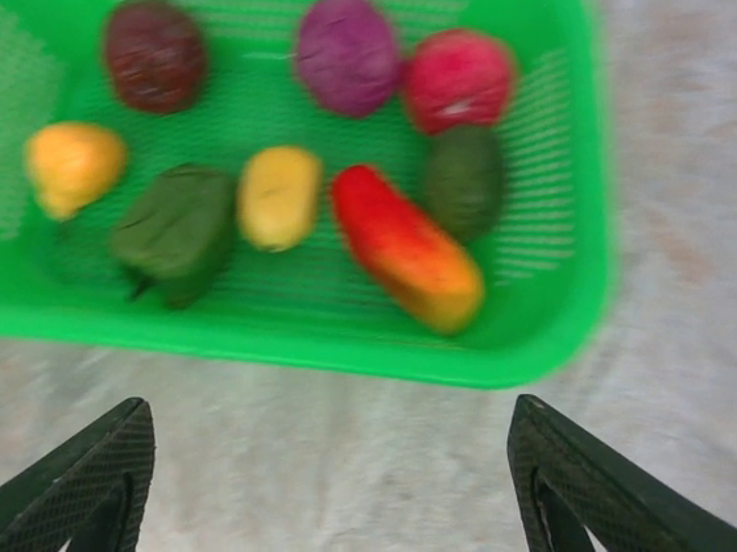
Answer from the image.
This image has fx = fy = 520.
<question>Which horizontal direction, as seen in the wrist camera image, should the food at pixel [276, 196] be moved so it's aligned with the gripper?</question>
<answer>right</answer>
<question>Tell me: which way should the gripper move sideways to avoid the green basket at pixel [290, 357], left or right?</question>
<answer>right</answer>
<question>Picture-wise, is the food at pixel [276, 196] up or down from the green basket at pixel [290, 357]?</question>
<answer>up</answer>
